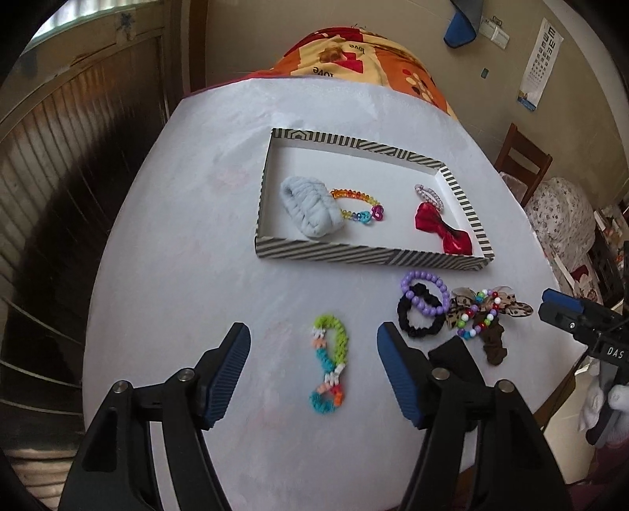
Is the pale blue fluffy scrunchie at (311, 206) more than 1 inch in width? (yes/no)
Yes
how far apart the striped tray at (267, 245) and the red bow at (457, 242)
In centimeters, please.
Approximately 26.8 centimeters
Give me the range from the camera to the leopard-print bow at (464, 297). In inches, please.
Approximately 10.5 inches
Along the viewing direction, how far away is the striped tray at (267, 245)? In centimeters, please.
Approximately 23.7 centimeters
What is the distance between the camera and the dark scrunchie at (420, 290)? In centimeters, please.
Approximately 26.1 centimeters
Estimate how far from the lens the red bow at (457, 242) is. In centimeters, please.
Approximately 31.1 centimeters
